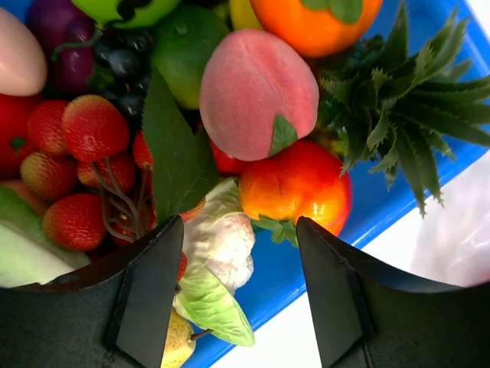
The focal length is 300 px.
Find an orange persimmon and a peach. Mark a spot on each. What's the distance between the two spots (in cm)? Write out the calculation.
Orange persimmon: pixel (296, 183), depth: about 18.9 cm
Peach: pixel (256, 78), depth: about 16.6 cm
Gap in the image plane: about 6.4 cm
Depth gap = 18.9 - 16.6 = 2.3 cm
Distance = sqrt(gap in the image plane^2 + depth gap^2) = sqrt(6.4^2 + 2.3^2) = 6.8 cm
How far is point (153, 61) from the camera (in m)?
0.20
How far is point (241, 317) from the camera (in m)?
0.22
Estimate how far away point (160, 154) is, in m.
0.15
